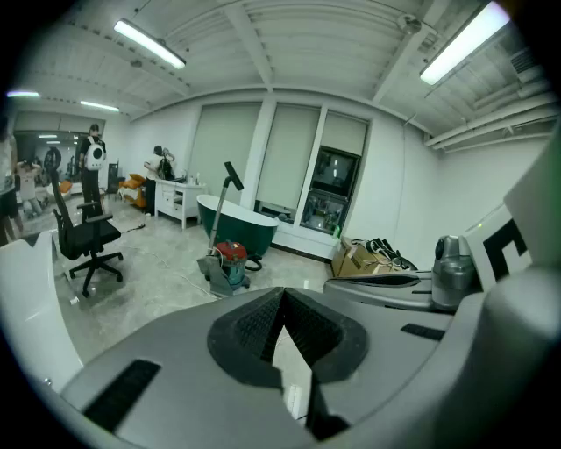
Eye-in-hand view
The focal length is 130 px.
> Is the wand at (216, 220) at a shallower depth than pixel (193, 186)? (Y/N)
Y.
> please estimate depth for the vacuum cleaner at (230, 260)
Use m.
1.043
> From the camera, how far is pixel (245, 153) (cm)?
222.1
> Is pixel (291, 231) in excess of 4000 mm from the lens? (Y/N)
N.
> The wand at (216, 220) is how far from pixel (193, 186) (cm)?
166.3
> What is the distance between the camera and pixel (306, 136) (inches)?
78.1
